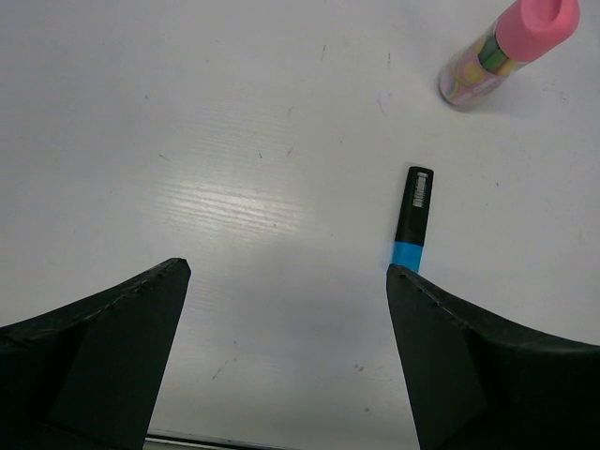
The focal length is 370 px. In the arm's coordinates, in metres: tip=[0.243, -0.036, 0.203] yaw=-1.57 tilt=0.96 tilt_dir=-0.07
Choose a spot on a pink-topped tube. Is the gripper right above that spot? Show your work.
Pink-topped tube: pixel (532, 27)
Spot straight below the gripper: (273, 261)
Error right in the picture ~ 0.163 m
Error up in the picture ~ 0.155 m
Picture right, in the arm's axes = (cos(yaw), sin(yaw)) = (cos(-1.57), sin(-1.57)) = (0.001, -1.000)
Picture up, in the arm's axes = (-sin(yaw), cos(yaw)) = (1.000, 0.001)
Move = error right * picture right + error up * picture up = 0.163 * (0.001, -1.000) + 0.155 * (1.000, 0.001) = (0.155, -0.163) m
New position = tip + move = (0.243, -0.036) + (0.155, -0.163) = (0.398, -0.199) m
Distance to move = sqrt(0.155**2 + (-0.163)**2) = 0.225 m
Lined up (within 0.02 m)? 0.225 >= 0.02, so no
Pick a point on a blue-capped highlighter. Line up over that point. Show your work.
Blue-capped highlighter: pixel (411, 230)
Spot straight below the gripper: (273, 261)
Error right in the picture ~ 0.124 m
Error up in the picture ~ 0.029 m
Picture right, in the arm's axes = (cos(yaw), sin(yaw)) = (cos(-1.57), sin(-1.57)) = (0.001, -1.000)
Picture up, in the arm's axes = (-sin(yaw), cos(yaw)) = (1.000, 0.001)
Move = error right * picture right + error up * picture up = 0.124 * (0.001, -1.000) + 0.029 * (1.000, 0.001) = (0.029, -0.124) m
New position = tip + move = (0.243, -0.036) + (0.029, -0.124) = (0.272, -0.160) m
Distance to move = sqrt(0.029**2 + (-0.124)**2) = 0.127 m
Lined up before moving (within 0.02 m)? 0.127 >= 0.02, so no
